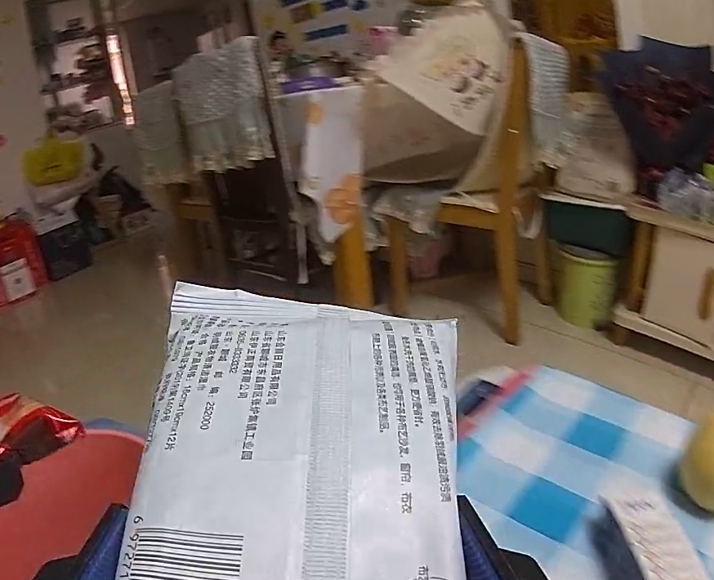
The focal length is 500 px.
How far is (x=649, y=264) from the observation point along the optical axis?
131.2cm

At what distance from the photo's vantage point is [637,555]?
9.90 inches

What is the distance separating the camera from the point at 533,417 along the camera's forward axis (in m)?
0.461

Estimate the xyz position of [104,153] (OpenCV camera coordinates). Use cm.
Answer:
(-180.6, -108.0, 329.2)

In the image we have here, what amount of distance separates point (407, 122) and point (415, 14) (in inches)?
22.24

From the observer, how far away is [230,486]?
10.0 cm

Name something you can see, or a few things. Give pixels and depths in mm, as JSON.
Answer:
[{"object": "white pouch", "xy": [304, 524], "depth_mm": 95}]

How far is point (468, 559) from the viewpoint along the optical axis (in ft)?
0.305

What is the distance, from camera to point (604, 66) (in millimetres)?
1292

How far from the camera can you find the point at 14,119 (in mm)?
2549

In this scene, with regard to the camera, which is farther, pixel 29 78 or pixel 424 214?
pixel 29 78

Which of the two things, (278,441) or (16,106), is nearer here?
(278,441)

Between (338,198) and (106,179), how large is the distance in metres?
2.568

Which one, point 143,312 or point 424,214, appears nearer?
point 424,214

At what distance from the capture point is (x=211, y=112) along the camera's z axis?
132.8 centimetres

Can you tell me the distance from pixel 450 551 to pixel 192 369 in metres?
0.082

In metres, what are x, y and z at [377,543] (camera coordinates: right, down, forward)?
(0.005, 0.052, 0.094)

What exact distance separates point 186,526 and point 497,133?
4.455 feet
